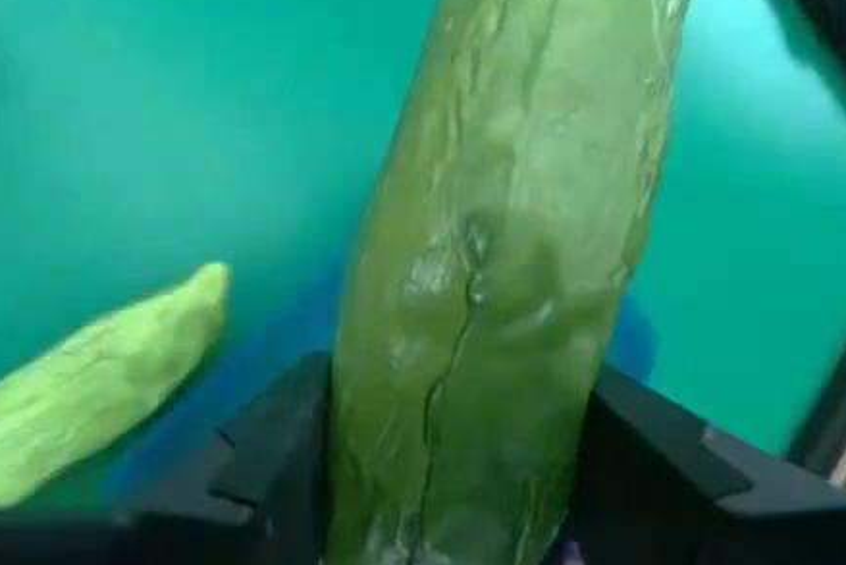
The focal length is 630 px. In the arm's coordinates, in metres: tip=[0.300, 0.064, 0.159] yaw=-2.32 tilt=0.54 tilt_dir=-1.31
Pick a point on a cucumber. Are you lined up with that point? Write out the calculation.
Cucumber: pixel (515, 253)
Where the gripper would land: (447, 376)
Error right in the image ≈ -0.003 m
Error up in the image ≈ 0.018 m
Image right, in the arm's axes = (cos(yaw), sin(yaw)) = (cos(-2.32), sin(-2.32)) = (-0.681, -0.732)
Image up, in the arm's axes = (-sin(yaw), cos(yaw)) = (0.732, -0.681)
Move = error right × image right + error up × image up = -0.003 × (-0.681, -0.732) + 0.018 × (0.732, -0.681) = (0.015, -0.010) m
Goal = tip + move = (0.300, 0.064) + (0.015, -0.010) = (0.315, 0.054) m
Distance to move = √(0.015² + (-0.010)²) = 0.018 m
Lined up (within 0.02 m)? 0.018 < 0.02, so yes
